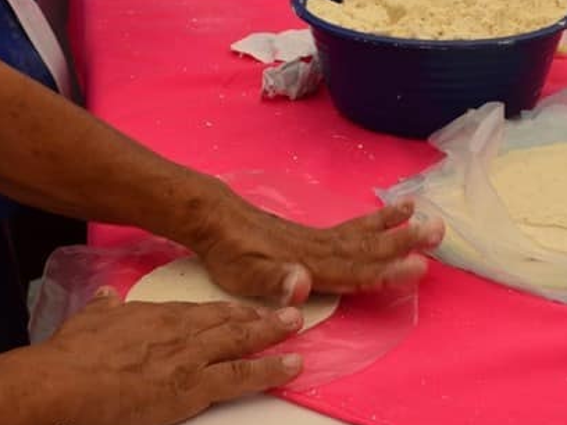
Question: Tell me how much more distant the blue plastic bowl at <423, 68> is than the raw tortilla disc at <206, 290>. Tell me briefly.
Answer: About 18.7cm further away.

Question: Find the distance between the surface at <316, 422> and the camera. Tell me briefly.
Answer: Maybe 101.9cm.

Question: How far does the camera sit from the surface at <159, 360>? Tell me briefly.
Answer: 102.6cm.

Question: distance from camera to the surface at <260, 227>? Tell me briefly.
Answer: Around 116.5cm.

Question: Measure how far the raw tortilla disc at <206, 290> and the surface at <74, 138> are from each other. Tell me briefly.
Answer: 17.8cm or so.

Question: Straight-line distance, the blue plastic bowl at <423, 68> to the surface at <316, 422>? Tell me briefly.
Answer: Looks like 42.4cm.

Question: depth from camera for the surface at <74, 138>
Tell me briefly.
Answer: The camera is 119.2cm from the surface at <74, 138>.

